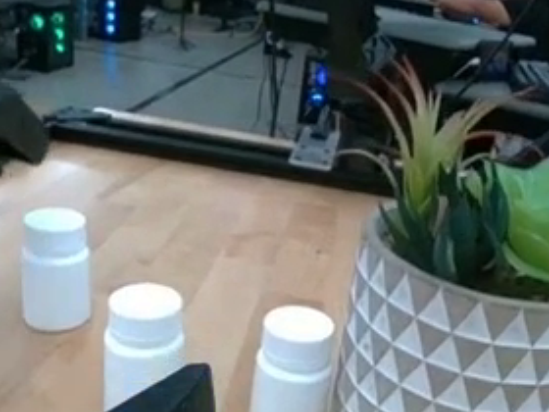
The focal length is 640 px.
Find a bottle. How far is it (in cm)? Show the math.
Position in the image: (146, 342)
Edge pixels: (104, 347), (185, 347)
Apparent span = 185 − 104 = 81 px
True span ≈ 3.8 cm
Depth = focal length × true span ÷ apparent span = 640 × 3.8 ÷ 81 = 30.0 cm
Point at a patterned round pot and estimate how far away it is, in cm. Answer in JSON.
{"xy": [467, 399], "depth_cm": 27.5}
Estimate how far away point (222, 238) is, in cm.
57.1
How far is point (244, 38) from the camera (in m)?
4.76
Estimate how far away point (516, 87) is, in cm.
123.8
